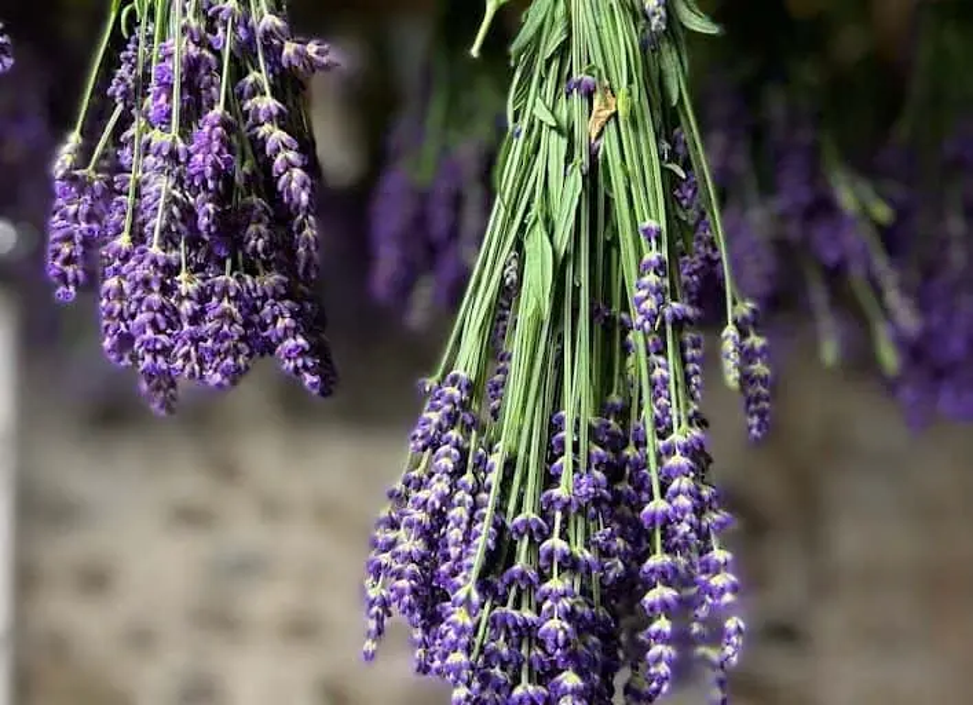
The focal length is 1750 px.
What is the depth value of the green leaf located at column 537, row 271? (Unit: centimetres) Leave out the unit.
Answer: 60.1
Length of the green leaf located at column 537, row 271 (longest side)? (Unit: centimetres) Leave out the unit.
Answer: 3.5
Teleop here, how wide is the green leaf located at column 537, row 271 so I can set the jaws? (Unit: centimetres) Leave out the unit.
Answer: 1.0
